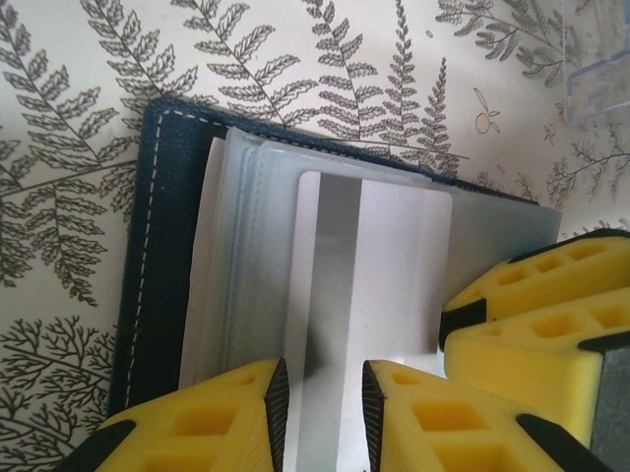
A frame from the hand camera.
The straight-line distance between the spot at (410, 52) and the card holder @ (162, 247) is 10.0 centimetres.
The straight-line distance between the whitish credit card @ (395, 257) and the spot at (409, 393) is 4.7 centimetres.
The straight-line distance between the spot at (599, 142) and the spot at (226, 21) is 20.5 centimetres.
The straight-line distance between the spot at (309, 413) and the spot at (415, 230) is 6.0 centimetres.
Comparing the card holder @ (162, 247) and the whitish credit card @ (395, 257), the more distant object is the whitish credit card.
Looking through the camera, the spot at (415, 230) is about 11.5 centimetres away.
The spot at (24, 164) has a depth from the camera of 7.4 centimetres.
Comparing the spot at (410, 52) with the spot at (309, 413), the nearer to the camera is the spot at (309, 413).
